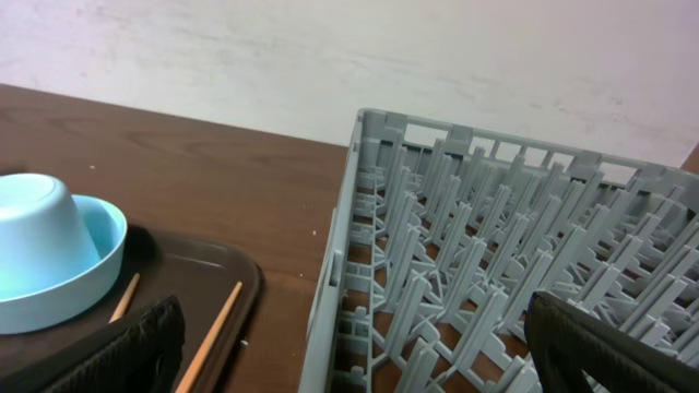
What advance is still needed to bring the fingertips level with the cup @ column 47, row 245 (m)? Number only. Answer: 0.126
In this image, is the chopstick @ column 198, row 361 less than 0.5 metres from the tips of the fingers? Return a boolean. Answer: true
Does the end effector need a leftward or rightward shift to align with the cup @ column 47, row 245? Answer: left
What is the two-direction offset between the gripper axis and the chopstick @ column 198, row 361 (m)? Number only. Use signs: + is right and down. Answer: (-0.102, 0.134)
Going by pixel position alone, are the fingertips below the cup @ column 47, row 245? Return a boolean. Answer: true
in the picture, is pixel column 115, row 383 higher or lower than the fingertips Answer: lower
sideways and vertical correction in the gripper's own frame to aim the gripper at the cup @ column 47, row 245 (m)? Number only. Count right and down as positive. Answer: (-0.200, 0.057)
